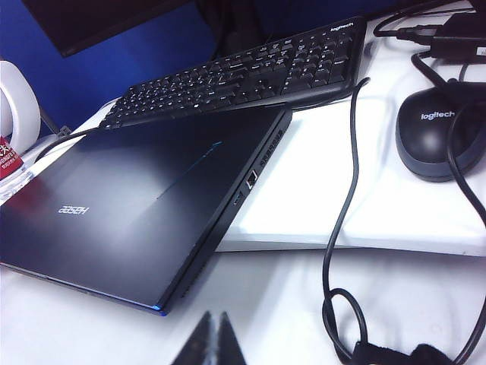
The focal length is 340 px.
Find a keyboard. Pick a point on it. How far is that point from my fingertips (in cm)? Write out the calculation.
Where the fingertips would meet: pixel (215, 316), depth ≈ 9.6 cm
Keyboard: pixel (301, 70), depth ≈ 41.8 cm
Forward = object depth − fingertip depth = 41.8 − 9.6 = 32.2 cm
Right of the fingertips ≈ 7.4 cm
Down from the fingertips ≈ -17.1 cm
Distance = √(forward² + right² + down²) = √(32.2² + 7.4² + (-17.1)²) = 37.2 cm
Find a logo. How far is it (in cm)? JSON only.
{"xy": [437, 114], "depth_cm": 22.7}
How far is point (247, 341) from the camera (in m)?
0.256
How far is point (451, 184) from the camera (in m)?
0.223
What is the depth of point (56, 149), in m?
0.662
